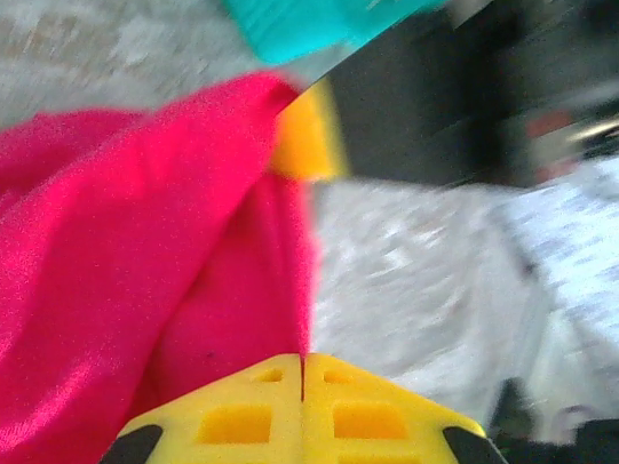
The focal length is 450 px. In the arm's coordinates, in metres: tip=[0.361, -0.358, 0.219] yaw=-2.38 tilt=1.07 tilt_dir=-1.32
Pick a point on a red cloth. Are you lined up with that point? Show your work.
Red cloth: at (118, 256)
Where the gripper would land if lowered straight down: (103, 394)
Gap right in the image ≈ -0.010 m (measured parallel to the ground, though from here the point appears right of the landing spot)
Gap up in the image ≈ 0.049 m
Image right, in the arm's axes = (cos(yaw), sin(yaw)) = (cos(-2.38), sin(-2.38)) = (-0.724, -0.690)
Image up, in the arm's axes = (-sin(yaw), cos(yaw)) = (0.690, -0.724)
Move = gap right · image right + gap up · image up = -0.010 · (-0.724, -0.690) + 0.049 · (0.690, -0.724) = (0.041, -0.029) m
Target = tip + move = (0.361, -0.358) + (0.041, -0.029) = (0.402, -0.387) m
Distance to move = √(0.041² + (-0.029)²) = 0.050 m
Lined up (within 0.02 m)? 0.050 ≥ 0.02, so no
